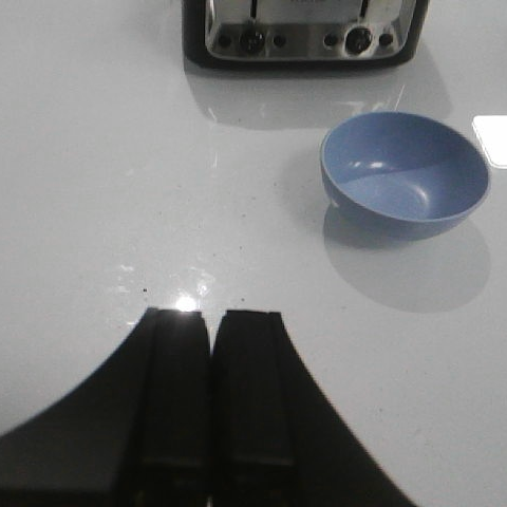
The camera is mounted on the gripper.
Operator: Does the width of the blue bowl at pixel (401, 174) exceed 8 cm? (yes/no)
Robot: yes
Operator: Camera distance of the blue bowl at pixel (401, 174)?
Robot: 48 cm
